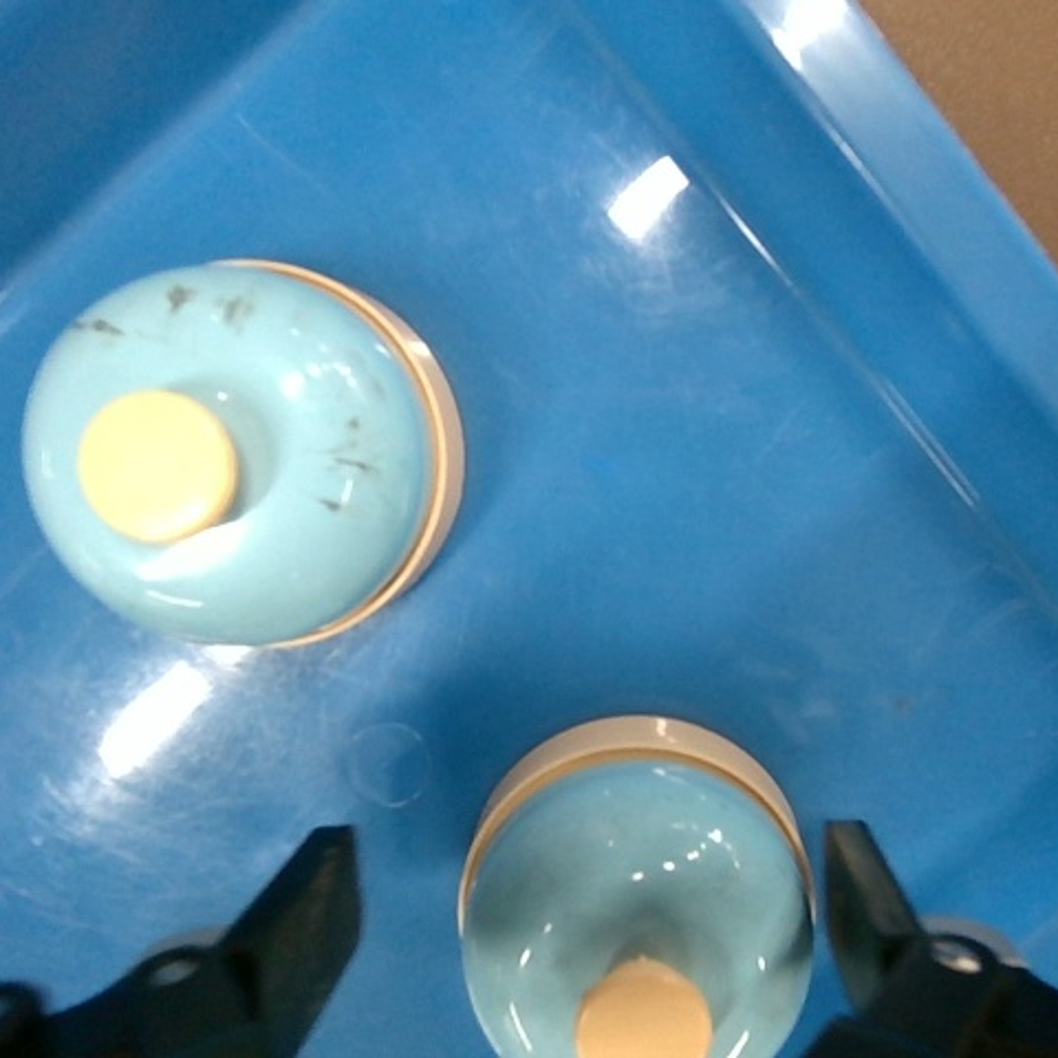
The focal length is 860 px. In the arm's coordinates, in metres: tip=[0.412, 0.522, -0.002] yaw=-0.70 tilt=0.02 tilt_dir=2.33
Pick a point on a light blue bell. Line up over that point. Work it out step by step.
Light blue bell: pixel (638, 880)
Where the gripper would land: (590, 842)
Offset right in the picture ≈ 0.010 m
Offset up in the picture ≈ 0.011 m (measured in the arm's xy plane; from this camera angle, the point appears below the landing spot)
Picture right, in the arm's axes = (cos(yaw), sin(yaw)) = (cos(-0.70), sin(-0.70)) = (0.765, -0.644)
Picture up, in the arm's axes = (-sin(yaw), cos(yaw)) = (0.644, 0.765)
Move = offset right × picture right + offset up × picture up = 0.010 × (0.765, -0.644) + 0.011 × (0.644, 0.765) = (0.015, 0.002) m
Goal = tip + move = (0.412, 0.522) + (0.015, 0.002) = (0.427, 0.524) m
Distance to move = √(0.015² + 0.002²) = 0.015 m
Already lined up (within 0.02 m)? 0.015 < 0.02, so yes
